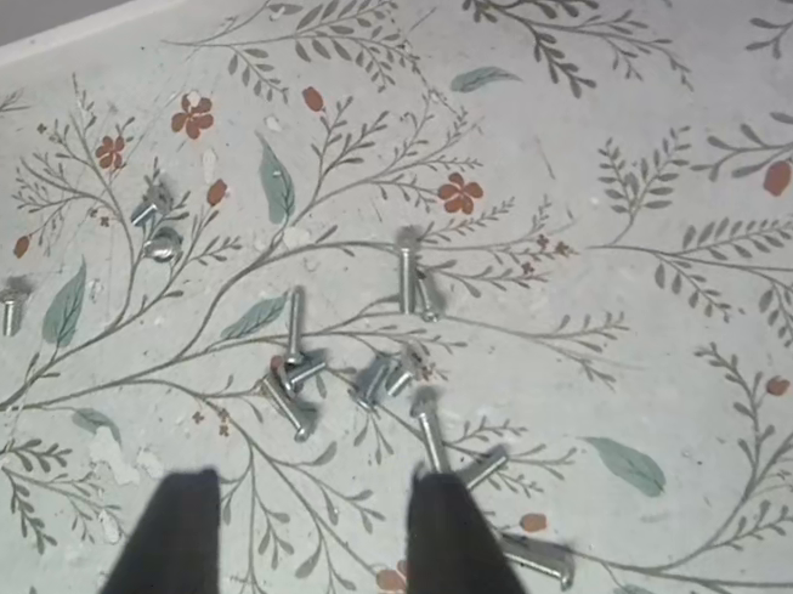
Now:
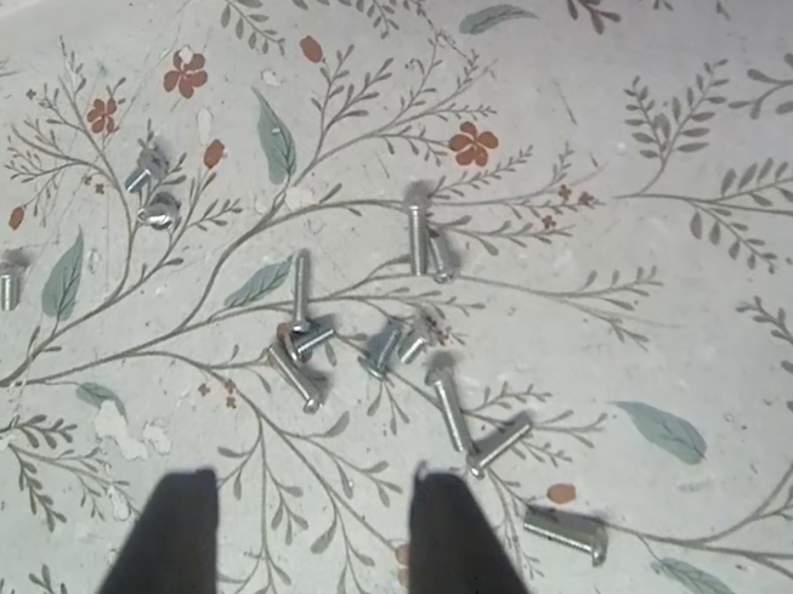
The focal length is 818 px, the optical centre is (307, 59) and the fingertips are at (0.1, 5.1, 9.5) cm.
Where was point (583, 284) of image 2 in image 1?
[557, 327]
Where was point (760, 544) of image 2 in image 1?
[712, 572]
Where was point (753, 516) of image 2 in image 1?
[706, 546]
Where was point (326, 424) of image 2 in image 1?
[314, 453]
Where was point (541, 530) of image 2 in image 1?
[513, 556]
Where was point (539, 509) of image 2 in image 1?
[512, 537]
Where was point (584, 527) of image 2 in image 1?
[553, 555]
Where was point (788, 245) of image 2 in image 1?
[741, 297]
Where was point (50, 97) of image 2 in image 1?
[60, 132]
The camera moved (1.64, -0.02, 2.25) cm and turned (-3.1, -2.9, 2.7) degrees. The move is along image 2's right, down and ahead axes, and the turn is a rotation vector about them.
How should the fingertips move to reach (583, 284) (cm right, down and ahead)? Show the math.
Same point in image 1: (557, 327)
Lens distortion: small
With the camera's turn undone = (557, 327) rotated by (3.1, 2.9, -2.7) degrees = (610, 270)
Parallax in x = 610 - 583 = 27 px
Pixels from centre = 610 - 307 = 303 px
Depth = (focal length * move right - pixels from centre * move ahead) / parallax = (818 * 1.64 - 303 * 2.25) / 27 = (1341.52 - 681.75) / 27 = 659.77 / 27 = 24.4 cm
Right of the camera ≈ 8.3 cm
Down from the camera ≈ 6.3 cm
Offset = (right, down, depth) - fingertips = (8.3, 6.3, 24.4) - (0.1, 5.1, 9.5) = (8.2, 1.2, 14.9) cm
Between the fingers? no
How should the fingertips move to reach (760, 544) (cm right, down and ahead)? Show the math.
Same point in image 1: (712, 572)
Lens distortion: small, but non-square pixels can throw off triangulation
Depth ≈ 23.1 cm
Right of the camera ≈ 12.9 cm
Down from the camera ≈ 12.8 cm
Offset = (right, down, depth) - fingertips = (12.9, 12.8, 23.1) - (0.1, 5.1, 9.5) = (12.8, 7.7, 13.6) cm
Between the fingers? no
